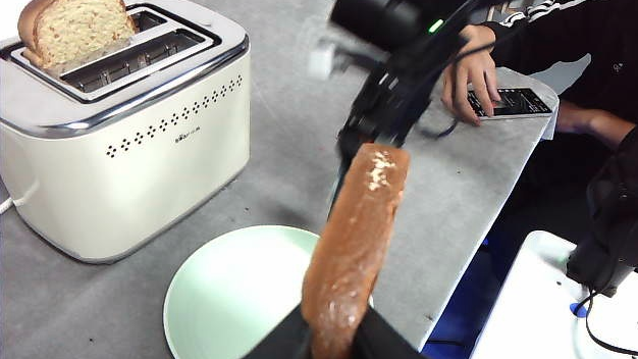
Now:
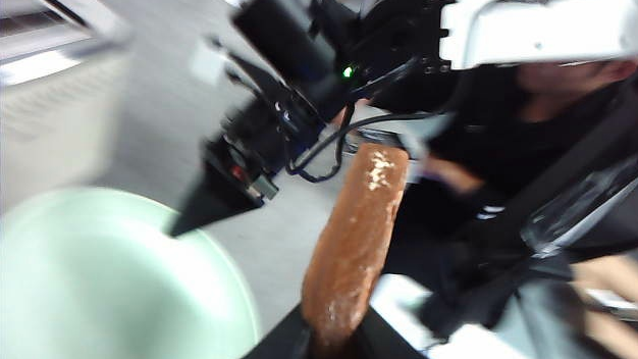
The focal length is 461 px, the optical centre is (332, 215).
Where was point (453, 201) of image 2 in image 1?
[607, 153]
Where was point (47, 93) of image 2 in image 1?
[195, 98]
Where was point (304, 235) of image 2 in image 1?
[433, 201]
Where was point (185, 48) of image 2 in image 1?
[307, 50]
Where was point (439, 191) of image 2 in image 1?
[590, 144]
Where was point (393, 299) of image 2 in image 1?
[537, 255]
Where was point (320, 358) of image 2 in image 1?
moved
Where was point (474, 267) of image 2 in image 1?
[623, 205]
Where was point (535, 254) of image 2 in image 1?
out of view
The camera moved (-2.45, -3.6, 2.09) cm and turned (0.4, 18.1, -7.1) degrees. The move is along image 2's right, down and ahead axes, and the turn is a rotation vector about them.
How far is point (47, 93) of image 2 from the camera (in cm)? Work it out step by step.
Same point in image 1: (195, 98)
Lens distortion: small
Corrected for the turn = (195, 98) rotated by (-0.4, -18.1, 7.1) degrees = (34, 55)
Disparity in y = 55 - 93 = -38 px
Pixels from centre = 55 - 215 = -160 px
Depth = (focal length * move down - pixels from centre * move ahead) / disparity = (461 * (-3.6) - (-160) * 2.09) / (-38) = (-1659.6 - (-334.4)) / (-38) = -1325.2 / (-38) = 34.9 cm
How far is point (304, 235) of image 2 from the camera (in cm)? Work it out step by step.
Same point in image 1: (433, 201)
Lens distortion: small
Corrected for the turn = (433, 201) rotated by (-0.4, -18.1, 7.1) degrees = (287, 208)
Disparity in y = 208 - 235 = -27 px
Pixels from centre = 208 - 215 = -7 px
Depth = (focal length * move down - pixels from centre * move ahead) / disparity = (461 * (-3.6) - (-7) * 2.09) / (-27) = (-1659.6 - (-14.63)) / (-27) = -1644.97 / (-27) = 60.9 cm
